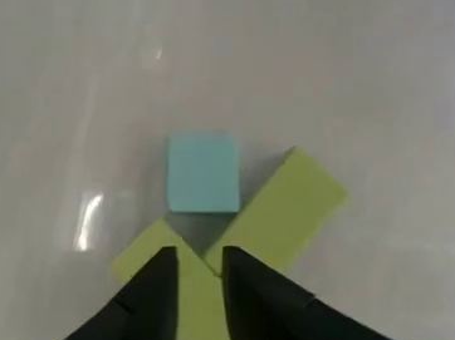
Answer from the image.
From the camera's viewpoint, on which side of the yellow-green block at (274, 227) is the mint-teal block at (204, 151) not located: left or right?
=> right
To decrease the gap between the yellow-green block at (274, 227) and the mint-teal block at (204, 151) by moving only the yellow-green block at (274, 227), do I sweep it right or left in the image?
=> left
